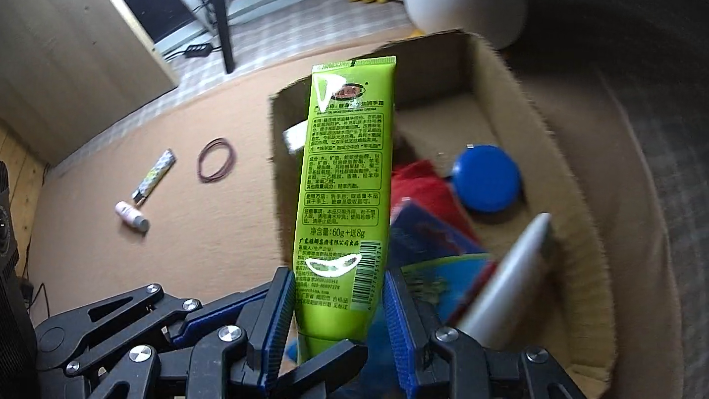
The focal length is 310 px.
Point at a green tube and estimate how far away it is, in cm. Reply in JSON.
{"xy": [345, 181], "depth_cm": 13.0}
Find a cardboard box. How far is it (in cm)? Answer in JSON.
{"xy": [458, 95], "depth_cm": 24.0}
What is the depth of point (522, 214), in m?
0.19
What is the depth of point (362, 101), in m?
0.14
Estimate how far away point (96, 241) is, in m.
0.36
